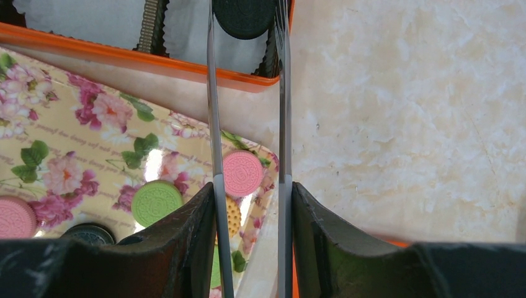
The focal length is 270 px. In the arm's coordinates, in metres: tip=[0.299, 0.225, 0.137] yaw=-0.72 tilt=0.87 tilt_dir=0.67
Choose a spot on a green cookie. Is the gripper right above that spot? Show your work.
Green cookie: at (157, 198)
Where the gripper would land: (233, 169)
Gap right in the picture ~ -0.069 m
Gap up in the picture ~ -0.025 m
Picture right, in the arm's axes = (cos(yaw), sin(yaw)) = (cos(-0.72), sin(-0.72)) = (0.752, -0.659)
Picture up, in the arm's axes = (-sin(yaw), cos(yaw)) = (0.659, 0.752)
Move = gap right * picture right + gap up * picture up = -0.069 * (0.752, -0.659) + (-0.025) * (0.659, 0.752) = (-0.068, 0.027) m
Target = tip + move = (0.299, 0.225) + (-0.068, 0.027) = (0.231, 0.252) m
Length of the move = sqrt((-0.068)**2 + 0.027**2) = 0.073 m
Lined up (within 0.02 m)? 0.073 >= 0.02, so no
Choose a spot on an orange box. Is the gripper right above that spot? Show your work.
Orange box: at (17, 35)
Where the gripper would land: (233, 169)
Gap right in the picture ~ -0.150 m
Gap up in the picture ~ 0.096 m
Picture right, in the arm's axes = (cos(yaw), sin(yaw)) = (cos(-0.72), sin(-0.72)) = (0.752, -0.659)
Picture up, in the arm's axes = (-sin(yaw), cos(yaw)) = (0.659, 0.752)
Move = gap right * picture right + gap up * picture up = -0.150 * (0.752, -0.659) + 0.096 * (0.659, 0.752) = (-0.050, 0.171) m
Target = tip + move = (0.299, 0.225) + (-0.050, 0.171) = (0.249, 0.396) m
Length of the move = sqrt((-0.050)**2 + 0.171**2) = 0.178 m
Lined up (within 0.02 m)? 0.178 >= 0.02, so no
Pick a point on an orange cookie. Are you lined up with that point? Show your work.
Orange cookie: at (231, 212)
Where the gripper would land: (233, 169)
Gap right in the picture ~ -0.019 m
Gap up in the picture ~ -0.002 m
Picture right, in the arm's axes = (cos(yaw), sin(yaw)) = (cos(-0.72), sin(-0.72)) = (0.752, -0.659)
Picture up, in the arm's axes = (-sin(yaw), cos(yaw)) = (0.659, 0.752)
Move = gap right * picture right + gap up * picture up = -0.019 * (0.752, -0.659) + (-0.002) * (0.659, 0.752) = (-0.016, 0.011) m
Target = tip + move = (0.299, 0.225) + (-0.016, 0.011) = (0.283, 0.236) m
Length of the move = sqrt((-0.016)**2 + 0.011**2) = 0.019 m
Lined up (within 0.02 m)? 0.019 < 0.02, so yes
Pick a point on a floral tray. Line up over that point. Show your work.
Floral tray: at (92, 142)
Where the gripper would land: (233, 169)
Gap right in the picture ~ -0.124 m
Gap up in the picture ~ 0.025 m
Picture right, in the arm's axes = (cos(yaw), sin(yaw)) = (cos(-0.72), sin(-0.72)) = (0.752, -0.659)
Picture up, in the arm's axes = (-sin(yaw), cos(yaw)) = (0.659, 0.752)
Move = gap right * picture right + gap up * picture up = -0.124 * (0.752, -0.659) + 0.025 * (0.659, 0.752) = (-0.077, 0.101) m
Target = tip + move = (0.299, 0.225) + (-0.077, 0.101) = (0.222, 0.326) m
Length of the move = sqrt((-0.077)**2 + 0.101**2) = 0.127 m
Lined up before moving (within 0.02 m)? 0.127 >= 0.02, so no
